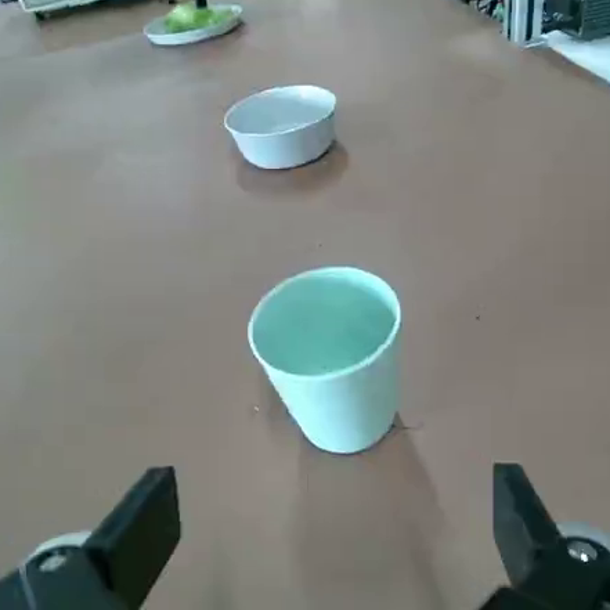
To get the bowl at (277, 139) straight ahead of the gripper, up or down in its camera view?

Up.

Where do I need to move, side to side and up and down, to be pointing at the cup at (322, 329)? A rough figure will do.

2 cm left and 1 cm up.

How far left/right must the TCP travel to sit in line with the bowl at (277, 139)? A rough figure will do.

8 cm left.

